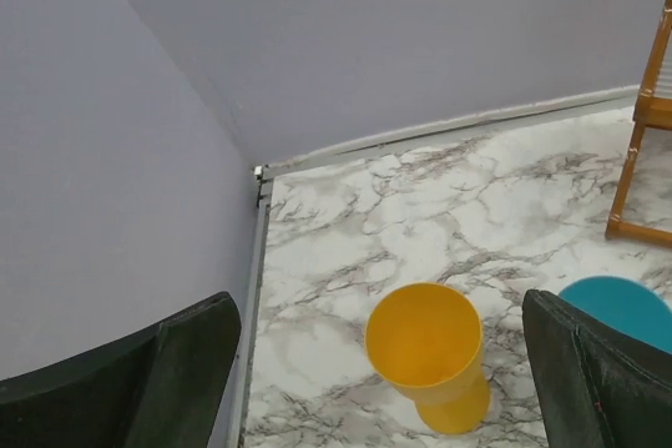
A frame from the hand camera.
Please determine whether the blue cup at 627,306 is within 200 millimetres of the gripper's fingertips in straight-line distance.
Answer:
no
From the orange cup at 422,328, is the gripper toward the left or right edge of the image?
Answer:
left
